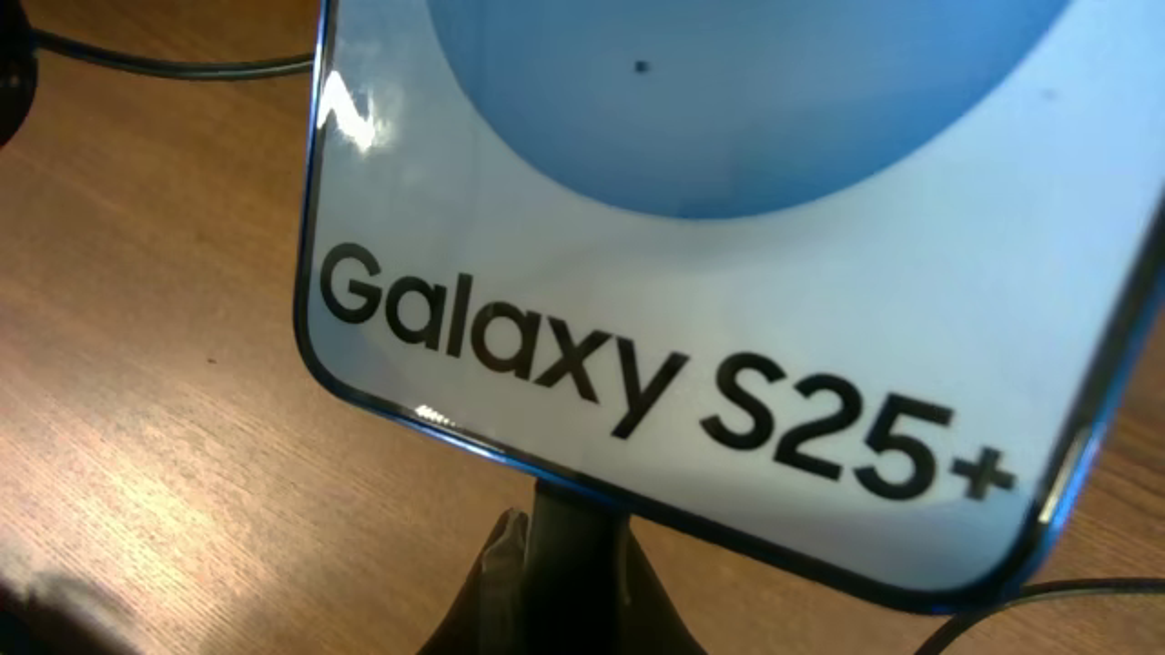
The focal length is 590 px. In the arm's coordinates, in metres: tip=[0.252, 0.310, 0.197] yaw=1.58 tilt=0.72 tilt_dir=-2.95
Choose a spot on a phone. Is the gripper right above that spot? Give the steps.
Phone: pixel (730, 248)
Going straight down, the gripper lands at: (576, 542)
Gap right in the picture ≈ 0.022 m
Gap up in the picture ≈ 0.030 m
Picture right, in the arm's axes = (cos(yaw), sin(yaw)) = (cos(1.58), sin(1.58)) = (-0.009, 1.000)
Picture up, in the arm's axes = (-sin(yaw), cos(yaw)) = (-1.000, -0.009)
Move = gap right × picture right + gap up × picture up = 0.022 × (-0.009, 1.000) + 0.030 × (-1.000, -0.009) = (-0.030, 0.022) m
New position = tip + move = (0.252, 0.310) + (-0.030, 0.022) = (0.222, 0.332) m
Length of the move = √((-0.030)² + 0.022²) = 0.037 m
Lined up (within 0.02 m)? 0.037 ≥ 0.02, so no
